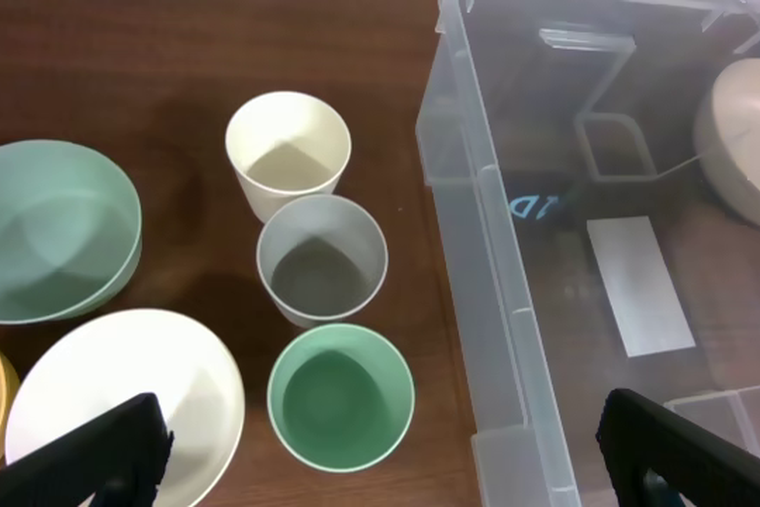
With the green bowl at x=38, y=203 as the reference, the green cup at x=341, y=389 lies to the right in the picture.
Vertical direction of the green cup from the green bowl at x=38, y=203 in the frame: down
